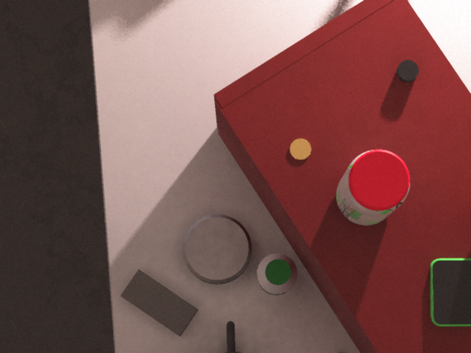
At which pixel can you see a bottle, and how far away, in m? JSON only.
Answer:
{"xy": [277, 274], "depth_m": 1.482}

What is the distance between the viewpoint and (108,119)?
1.609 m

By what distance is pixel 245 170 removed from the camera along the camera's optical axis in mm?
1551

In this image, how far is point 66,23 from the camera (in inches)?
91.55

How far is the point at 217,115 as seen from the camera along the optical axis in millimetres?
1463

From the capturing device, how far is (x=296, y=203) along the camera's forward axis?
1384 millimetres

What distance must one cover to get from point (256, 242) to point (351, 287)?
241mm

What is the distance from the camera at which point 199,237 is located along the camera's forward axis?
155.4cm

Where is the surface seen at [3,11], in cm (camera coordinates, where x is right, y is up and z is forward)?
(-42.6, 30.3, 232.9)

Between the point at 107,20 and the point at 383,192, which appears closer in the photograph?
the point at 383,192

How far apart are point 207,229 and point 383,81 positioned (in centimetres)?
30.3

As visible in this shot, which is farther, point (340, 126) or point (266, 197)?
point (266, 197)

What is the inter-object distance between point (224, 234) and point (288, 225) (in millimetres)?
130

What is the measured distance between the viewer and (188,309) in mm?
1549

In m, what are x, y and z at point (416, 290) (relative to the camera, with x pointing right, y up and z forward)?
(0.196, -0.123, 1.371)

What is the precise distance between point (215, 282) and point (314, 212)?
219 mm

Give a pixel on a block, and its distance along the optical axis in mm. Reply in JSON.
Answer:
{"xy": [159, 302], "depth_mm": 1551}

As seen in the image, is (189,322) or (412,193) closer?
(412,193)

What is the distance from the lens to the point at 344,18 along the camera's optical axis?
1.411 m
